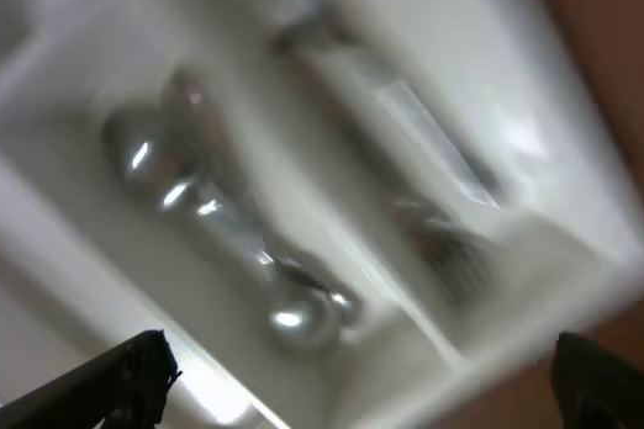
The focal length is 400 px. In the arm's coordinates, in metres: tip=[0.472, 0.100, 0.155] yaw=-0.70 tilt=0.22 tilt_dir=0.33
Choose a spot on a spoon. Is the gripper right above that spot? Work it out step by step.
Spoon: pixel (154, 162)
Where the gripper would land: (331, 210)
Gap right in the picture: about -0.100 m
Gap up in the picture: about 0.026 m
Picture right, in the arm's axes = (cos(yaw), sin(yaw)) = (cos(-0.70), sin(-0.70)) = (0.765, -0.644)
Picture up, in the arm's axes = (-sin(yaw), cos(yaw)) = (0.644, 0.765)
Move = gap right * picture right + gap up * picture up = -0.100 * (0.765, -0.644) + 0.026 * (0.644, 0.765) = (-0.060, 0.084) m
Target = tip + move = (0.472, 0.100) + (-0.060, 0.084) = (0.412, 0.184) m
Distance to move = sqrt((-0.060)^2 + 0.084^2) = 0.103 m
Lined up (within 0.02 m)? 0.103 >= 0.02, so no
